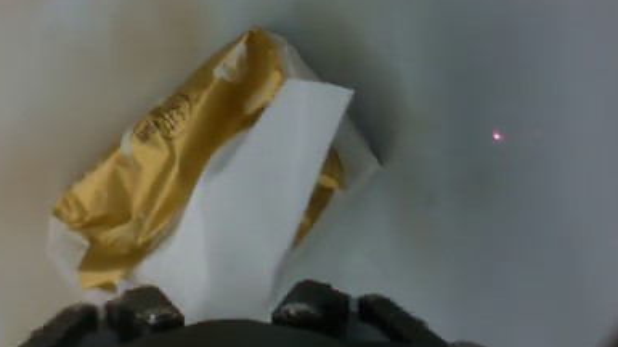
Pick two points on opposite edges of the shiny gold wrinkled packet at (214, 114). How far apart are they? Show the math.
True size ≈ 13.5 cm
Edges: (86, 243), (285, 44)
Size in pixels = √((285 − 86)² + (243 − 44)²) = 281 px
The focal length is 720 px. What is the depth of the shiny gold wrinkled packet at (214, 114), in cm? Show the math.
Depth = focal length × true size / size in pixels = 720 × 13.5 / 281 = 34.6 cm
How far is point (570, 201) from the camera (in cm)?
34.7
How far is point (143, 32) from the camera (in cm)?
36.0
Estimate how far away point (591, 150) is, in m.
0.346
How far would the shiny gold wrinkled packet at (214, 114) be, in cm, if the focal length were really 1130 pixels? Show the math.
Depth = focal length × true size / size in pixels = 1130 × 13.5 / 281 = 54.3 cm
